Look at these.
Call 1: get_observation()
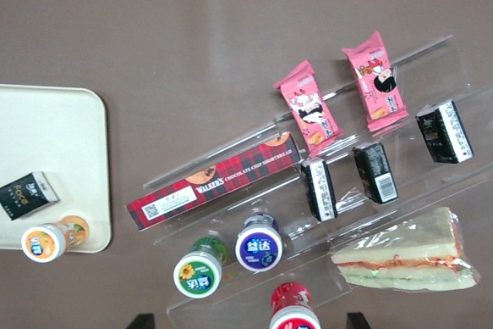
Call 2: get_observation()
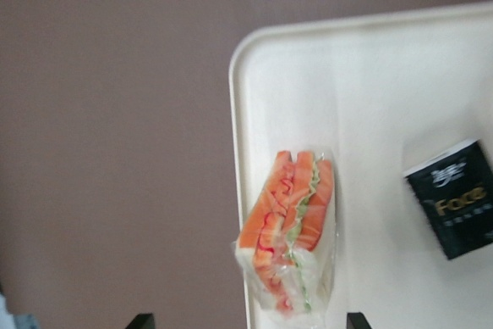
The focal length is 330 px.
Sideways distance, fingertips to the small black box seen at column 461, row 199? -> It comes to 13.9 cm right.
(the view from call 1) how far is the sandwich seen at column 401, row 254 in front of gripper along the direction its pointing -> The sandwich seen at column 401, row 254 is 17.9 cm ahead.
